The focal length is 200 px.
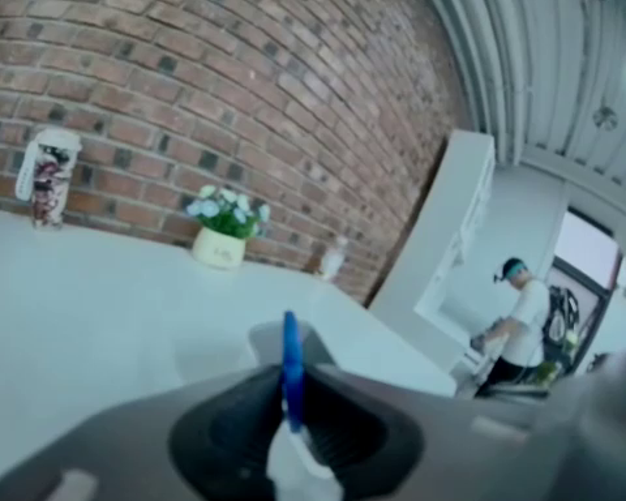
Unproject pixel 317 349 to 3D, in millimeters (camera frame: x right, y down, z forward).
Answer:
(6, 104, 192)

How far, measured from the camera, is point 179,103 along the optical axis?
1.078ft

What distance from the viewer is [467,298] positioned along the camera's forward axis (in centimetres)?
169.3

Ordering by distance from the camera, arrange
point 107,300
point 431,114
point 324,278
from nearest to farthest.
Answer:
point 107,300 → point 324,278 → point 431,114

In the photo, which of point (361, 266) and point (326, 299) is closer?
point (326, 299)

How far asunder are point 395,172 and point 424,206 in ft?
1.17

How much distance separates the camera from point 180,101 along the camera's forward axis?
328 millimetres

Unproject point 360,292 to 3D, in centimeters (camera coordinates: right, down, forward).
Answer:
(29.7, 25.8, 119.0)

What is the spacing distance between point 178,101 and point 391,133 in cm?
81.9

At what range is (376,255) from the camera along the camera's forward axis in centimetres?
111.7

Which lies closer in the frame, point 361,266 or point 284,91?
point 284,91

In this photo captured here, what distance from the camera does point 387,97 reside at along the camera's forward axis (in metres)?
0.70

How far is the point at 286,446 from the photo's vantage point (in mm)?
93

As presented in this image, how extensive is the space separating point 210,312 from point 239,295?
93mm

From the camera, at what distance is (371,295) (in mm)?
1309

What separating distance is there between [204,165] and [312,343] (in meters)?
0.47

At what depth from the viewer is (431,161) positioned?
112.3cm

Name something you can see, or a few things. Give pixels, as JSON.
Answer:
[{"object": "person", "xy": [518, 321]}, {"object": "blue handle", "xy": [290, 350]}]
